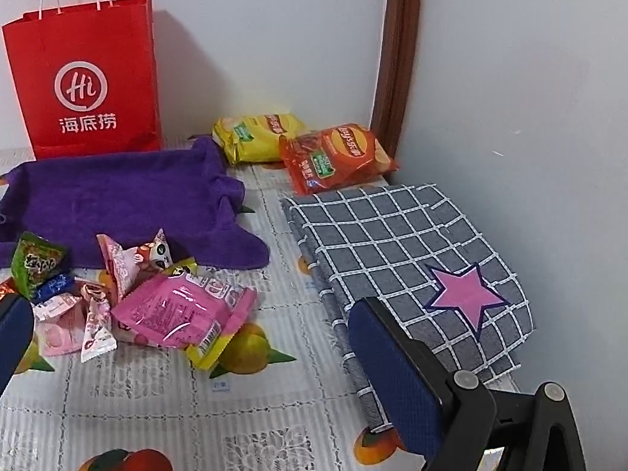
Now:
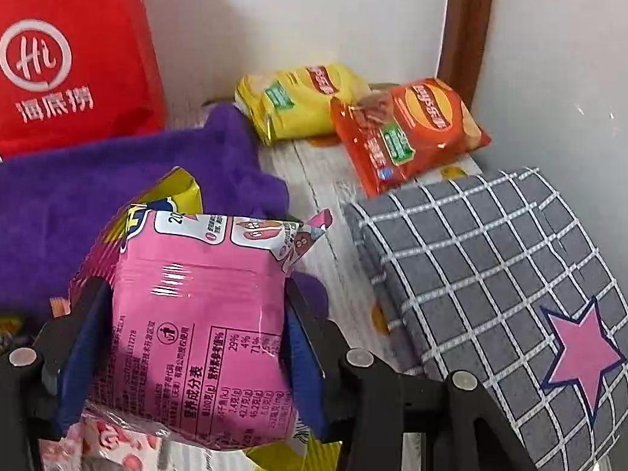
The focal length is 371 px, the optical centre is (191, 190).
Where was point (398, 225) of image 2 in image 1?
[317, 210]
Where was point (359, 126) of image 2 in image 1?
[296, 153]
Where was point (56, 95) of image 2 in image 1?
[91, 116]
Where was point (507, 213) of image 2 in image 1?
[402, 209]
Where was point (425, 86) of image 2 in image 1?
[348, 128]
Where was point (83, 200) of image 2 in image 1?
[102, 191]
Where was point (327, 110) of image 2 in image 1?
[276, 144]
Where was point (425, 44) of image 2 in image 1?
[360, 101]
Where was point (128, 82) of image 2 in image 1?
[142, 113]
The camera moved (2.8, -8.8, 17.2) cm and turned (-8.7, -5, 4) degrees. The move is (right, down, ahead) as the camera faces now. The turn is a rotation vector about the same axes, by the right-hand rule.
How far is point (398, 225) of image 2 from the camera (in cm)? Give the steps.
Match in image 1: (317, 210)
Lens distortion: too large to triangulate
Depth ≈ 28.5 cm
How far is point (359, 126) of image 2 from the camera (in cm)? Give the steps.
Match in image 1: (296, 153)
Lens distortion: too large to triangulate
Depth ≈ 35.7 cm
